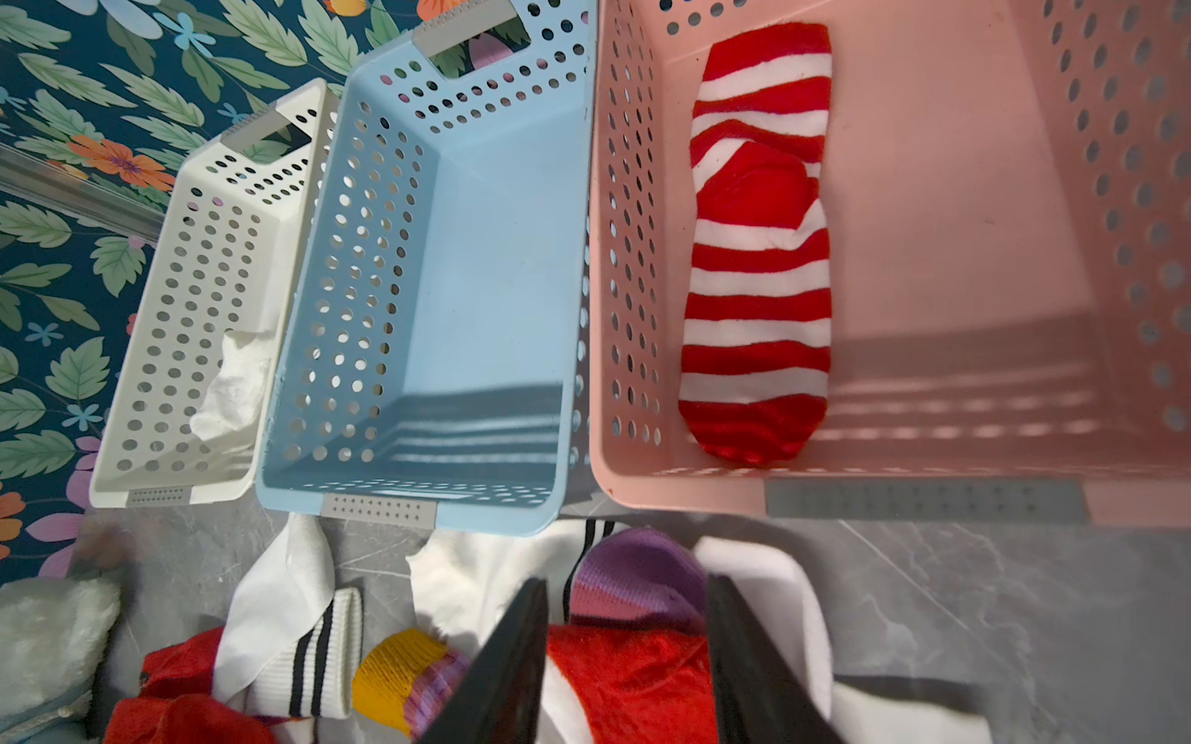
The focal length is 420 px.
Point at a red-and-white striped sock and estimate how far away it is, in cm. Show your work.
Location: (758, 301)
Endpoints: (695, 240), (829, 246)
Size in pixels = √((829 - 695)² + (246 - 240)²) = 134 px
Real size ≈ 7.1 cm
Distance = focal length · real size / size in pixels = 420 · 7.1 / 134 = 22.3 cm
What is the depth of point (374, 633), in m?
0.29
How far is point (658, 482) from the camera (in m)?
0.15
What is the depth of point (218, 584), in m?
0.37
